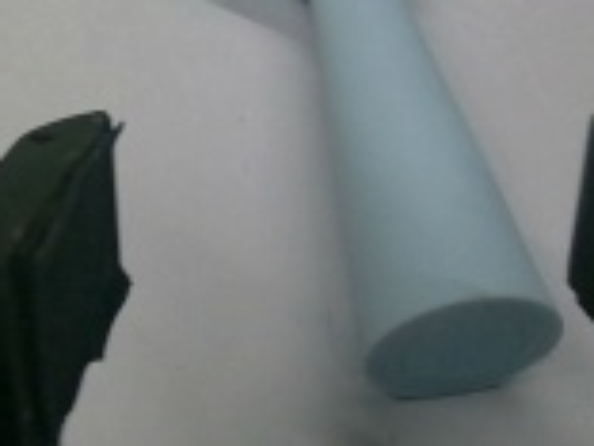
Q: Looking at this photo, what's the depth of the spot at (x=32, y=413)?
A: 7.6 cm
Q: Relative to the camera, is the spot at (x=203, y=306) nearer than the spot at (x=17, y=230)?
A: No
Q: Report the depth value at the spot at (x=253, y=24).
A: 19.7 cm
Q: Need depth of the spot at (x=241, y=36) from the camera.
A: 19.5 cm
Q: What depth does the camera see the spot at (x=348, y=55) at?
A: 15.8 cm
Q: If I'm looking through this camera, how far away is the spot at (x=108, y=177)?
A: 9.4 cm
